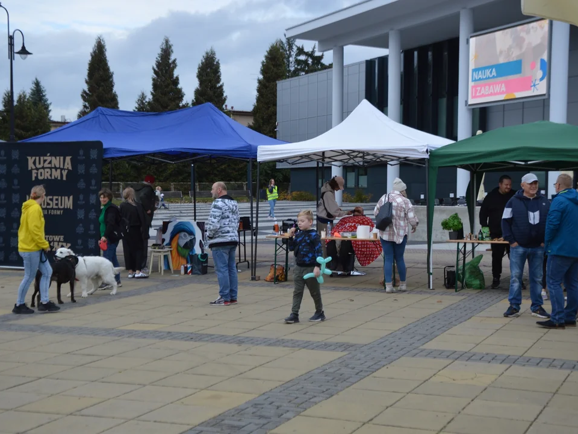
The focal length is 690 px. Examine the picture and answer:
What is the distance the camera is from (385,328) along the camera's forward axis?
8572mm

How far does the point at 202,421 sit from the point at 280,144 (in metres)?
9.09

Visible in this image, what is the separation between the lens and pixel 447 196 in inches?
1786

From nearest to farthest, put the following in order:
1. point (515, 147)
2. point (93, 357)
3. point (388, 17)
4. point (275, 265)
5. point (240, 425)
point (240, 425) < point (93, 357) < point (515, 147) < point (275, 265) < point (388, 17)

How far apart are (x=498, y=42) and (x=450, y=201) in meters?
9.59

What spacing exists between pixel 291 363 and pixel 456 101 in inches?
1477

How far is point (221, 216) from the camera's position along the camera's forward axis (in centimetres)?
1022

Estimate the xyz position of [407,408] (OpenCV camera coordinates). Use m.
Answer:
(0.90, 1.46, 5.30)

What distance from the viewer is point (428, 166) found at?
11.7 metres

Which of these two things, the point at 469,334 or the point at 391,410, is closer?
the point at 391,410

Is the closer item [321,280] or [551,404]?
[551,404]

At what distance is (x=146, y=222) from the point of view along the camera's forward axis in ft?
44.8

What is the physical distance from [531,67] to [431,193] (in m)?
20.5

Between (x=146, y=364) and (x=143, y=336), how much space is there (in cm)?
141

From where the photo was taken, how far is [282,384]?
19.8ft

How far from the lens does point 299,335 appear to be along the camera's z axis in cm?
816

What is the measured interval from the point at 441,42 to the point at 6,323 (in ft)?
121

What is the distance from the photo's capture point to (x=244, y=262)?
611 inches

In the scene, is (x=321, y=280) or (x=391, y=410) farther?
(x=321, y=280)

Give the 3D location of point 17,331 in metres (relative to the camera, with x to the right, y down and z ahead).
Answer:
(-3.33, 1.40, 8.55)

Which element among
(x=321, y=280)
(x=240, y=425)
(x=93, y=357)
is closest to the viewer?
(x=240, y=425)

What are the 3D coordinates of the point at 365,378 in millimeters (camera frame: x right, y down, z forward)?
(685, 1437, 6191)

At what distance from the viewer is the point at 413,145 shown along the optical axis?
38.8 feet
